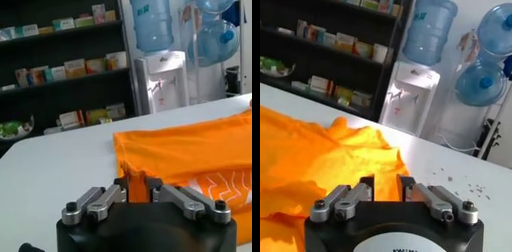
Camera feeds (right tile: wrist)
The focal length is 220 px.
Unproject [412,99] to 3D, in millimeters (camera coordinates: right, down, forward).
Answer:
(176, -173, 1488)

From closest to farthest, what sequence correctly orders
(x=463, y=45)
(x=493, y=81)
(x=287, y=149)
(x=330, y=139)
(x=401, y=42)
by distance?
(x=287, y=149) < (x=330, y=139) < (x=493, y=81) < (x=463, y=45) < (x=401, y=42)

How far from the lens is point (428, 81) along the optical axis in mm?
1419

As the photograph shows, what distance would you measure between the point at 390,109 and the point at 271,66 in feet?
3.366

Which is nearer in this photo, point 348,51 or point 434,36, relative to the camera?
point 434,36

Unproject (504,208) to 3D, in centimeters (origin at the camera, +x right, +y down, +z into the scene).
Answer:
(19.8, 13.8, 38.1)

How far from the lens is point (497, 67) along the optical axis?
4.578ft

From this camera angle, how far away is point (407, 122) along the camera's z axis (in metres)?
1.561

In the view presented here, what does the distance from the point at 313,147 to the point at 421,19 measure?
4.078ft

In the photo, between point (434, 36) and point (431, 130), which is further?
point (431, 130)

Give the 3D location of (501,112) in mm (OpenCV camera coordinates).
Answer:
(714, -82, 1420)

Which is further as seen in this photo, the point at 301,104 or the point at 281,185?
the point at 301,104

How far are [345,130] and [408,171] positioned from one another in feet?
0.511

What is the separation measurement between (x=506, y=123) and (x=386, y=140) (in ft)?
5.176

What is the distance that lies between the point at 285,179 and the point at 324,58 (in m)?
1.734

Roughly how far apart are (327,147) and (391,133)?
186 mm

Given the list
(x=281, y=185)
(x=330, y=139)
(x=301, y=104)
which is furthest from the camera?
(x=301, y=104)

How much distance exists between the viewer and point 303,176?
31.3 cm

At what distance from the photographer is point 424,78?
4.643 ft

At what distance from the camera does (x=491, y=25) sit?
125.1 cm

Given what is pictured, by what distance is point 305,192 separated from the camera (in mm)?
277

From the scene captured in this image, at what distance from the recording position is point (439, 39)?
1.408 metres

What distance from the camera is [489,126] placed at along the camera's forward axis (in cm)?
157.0
